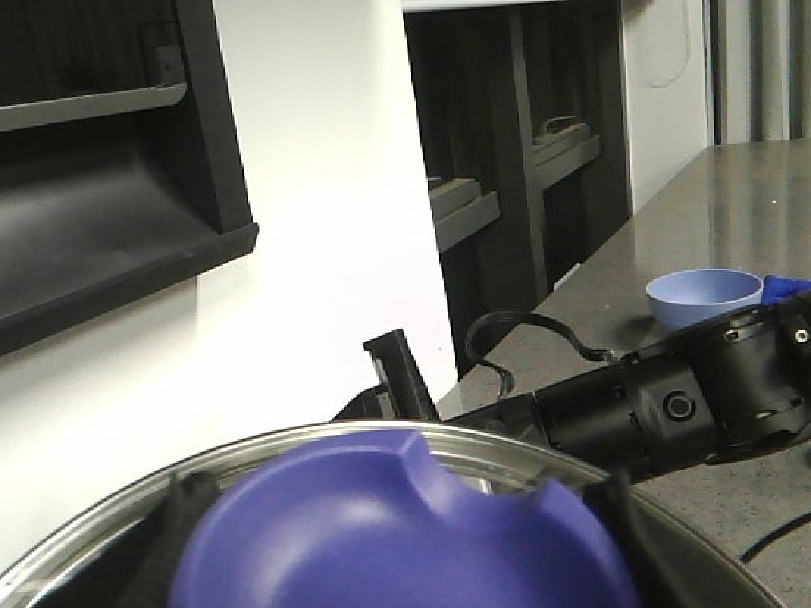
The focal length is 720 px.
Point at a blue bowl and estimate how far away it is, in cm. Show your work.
Location: (686, 297)
Edges: (651, 309), (755, 274)
Apparent size = sqrt((755 - 651)^2 + (309 - 274)^2) = 110 px
True size ≈ 14.8 cm
Depth = focal length * true size / apparent size = 720 * 14.8 / 110 = 96.9 cm
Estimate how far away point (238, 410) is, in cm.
64.6
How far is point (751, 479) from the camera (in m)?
0.70
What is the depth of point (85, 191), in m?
0.48
